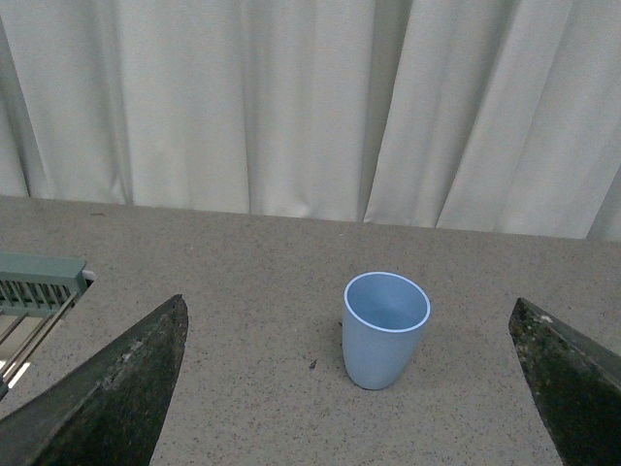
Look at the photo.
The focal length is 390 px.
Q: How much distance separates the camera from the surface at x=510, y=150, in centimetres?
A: Approximately 58.8 cm.
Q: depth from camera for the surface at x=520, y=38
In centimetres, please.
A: Looks like 50.5 cm.
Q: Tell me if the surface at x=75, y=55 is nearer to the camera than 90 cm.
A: Yes.
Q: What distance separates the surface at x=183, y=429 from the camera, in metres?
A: 0.347 m or so.
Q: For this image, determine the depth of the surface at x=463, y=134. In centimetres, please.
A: The camera is 60.4 cm from the surface at x=463, y=134.
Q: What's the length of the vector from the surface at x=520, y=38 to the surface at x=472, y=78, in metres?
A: Roughly 0.074 m.
